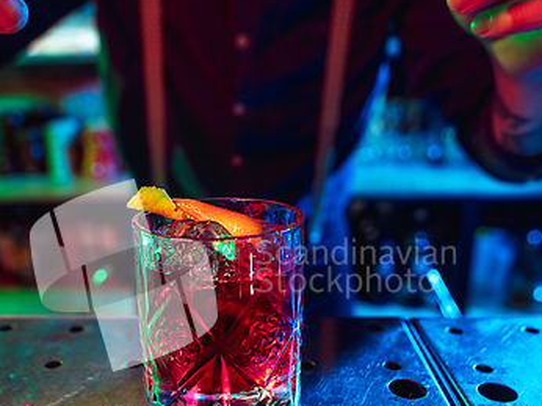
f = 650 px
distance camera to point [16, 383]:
379 mm
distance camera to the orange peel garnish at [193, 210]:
336 mm
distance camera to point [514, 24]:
360 mm
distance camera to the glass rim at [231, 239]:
299 mm
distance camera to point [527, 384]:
364 mm
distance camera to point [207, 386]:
319 mm
